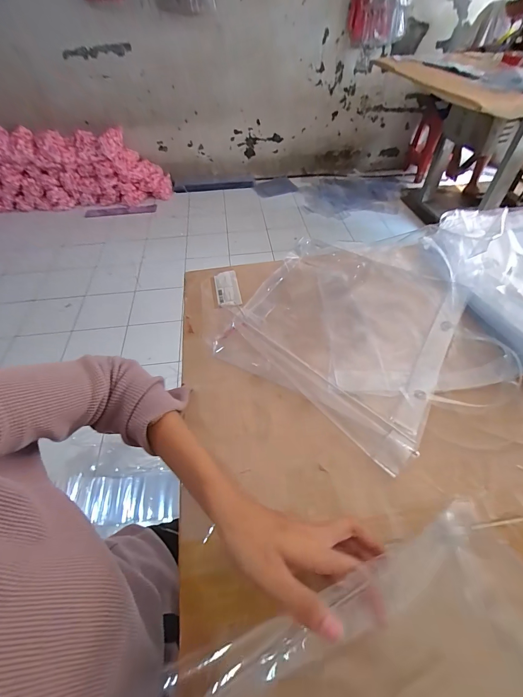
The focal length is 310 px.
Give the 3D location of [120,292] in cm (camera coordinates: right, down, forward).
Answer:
(-83.3, -33.0, 186.4)

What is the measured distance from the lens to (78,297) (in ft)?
5.98

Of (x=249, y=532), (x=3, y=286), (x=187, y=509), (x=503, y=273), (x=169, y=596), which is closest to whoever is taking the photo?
(x=249, y=532)

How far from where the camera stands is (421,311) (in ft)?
1.52

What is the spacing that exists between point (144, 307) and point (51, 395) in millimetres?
1679

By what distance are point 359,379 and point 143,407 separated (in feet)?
0.84

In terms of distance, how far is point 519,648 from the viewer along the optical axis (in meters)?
0.23

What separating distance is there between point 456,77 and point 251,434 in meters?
2.14

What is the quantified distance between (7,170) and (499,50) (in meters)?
3.08

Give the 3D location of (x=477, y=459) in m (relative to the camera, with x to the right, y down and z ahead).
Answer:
(0.233, 0.120, 0.339)

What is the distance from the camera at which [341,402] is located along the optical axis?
0.37 metres

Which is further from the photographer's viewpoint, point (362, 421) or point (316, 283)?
point (316, 283)

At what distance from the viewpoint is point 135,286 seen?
1.89 meters

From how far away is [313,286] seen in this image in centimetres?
51.0

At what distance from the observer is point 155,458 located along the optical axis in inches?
48.43

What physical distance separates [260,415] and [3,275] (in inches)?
84.41

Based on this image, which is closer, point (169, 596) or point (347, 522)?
point (347, 522)

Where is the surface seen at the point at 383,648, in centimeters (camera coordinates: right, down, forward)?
(8.8, 21.8, 22.9)

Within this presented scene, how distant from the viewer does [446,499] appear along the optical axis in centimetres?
31.5

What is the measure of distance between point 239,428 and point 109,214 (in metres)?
2.60

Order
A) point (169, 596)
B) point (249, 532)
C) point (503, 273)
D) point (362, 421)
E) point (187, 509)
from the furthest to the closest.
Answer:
point (503, 273) > point (169, 596) > point (362, 421) > point (187, 509) > point (249, 532)

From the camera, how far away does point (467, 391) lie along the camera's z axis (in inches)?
15.30

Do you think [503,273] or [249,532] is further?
[503,273]
